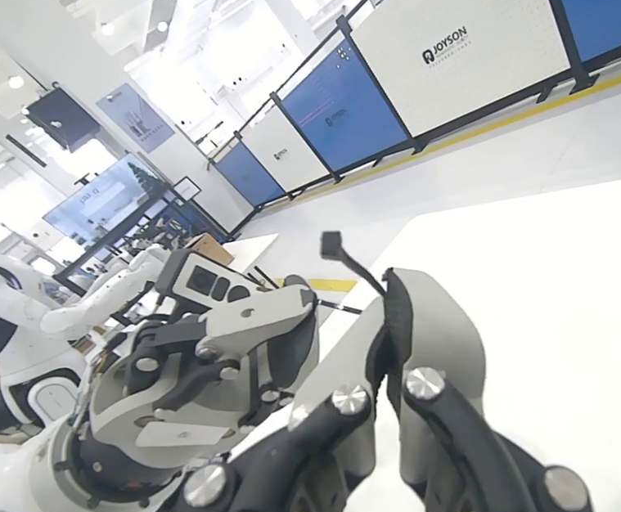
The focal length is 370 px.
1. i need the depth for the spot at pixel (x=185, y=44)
5532 millimeters
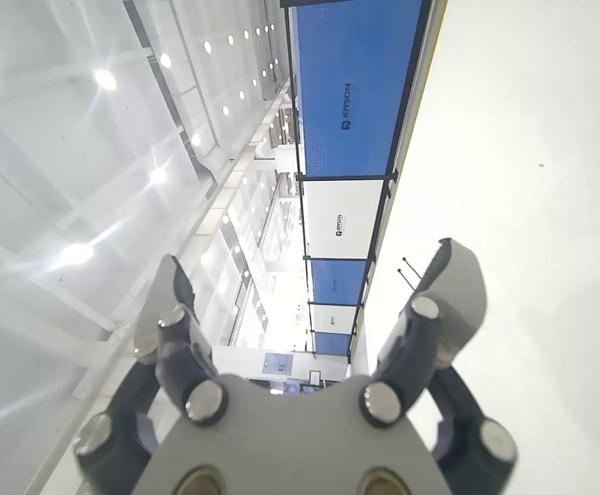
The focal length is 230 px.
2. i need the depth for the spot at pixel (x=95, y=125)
2682 millimeters
